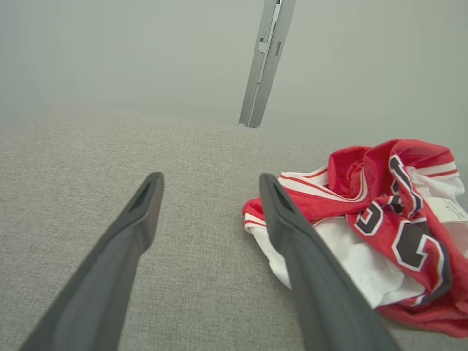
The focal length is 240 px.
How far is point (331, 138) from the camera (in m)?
0.822
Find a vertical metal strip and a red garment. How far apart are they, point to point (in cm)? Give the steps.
Vertical metal strip: pixel (268, 76), depth ≈ 72.1 cm
Red garment: pixel (374, 189), depth ≈ 20.9 cm
Gap across the image ≈ 30.3 cm
Depth gap = 72.1 − 20.9 = 51.2 cm
Straight-line distance = √(gap across the image² + depth gap²) = √(30.3² + 51.2²) = 59.5 cm
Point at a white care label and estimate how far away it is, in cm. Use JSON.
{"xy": [448, 210], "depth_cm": 19.3}
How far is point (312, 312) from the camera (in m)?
0.059
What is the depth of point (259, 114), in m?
0.789
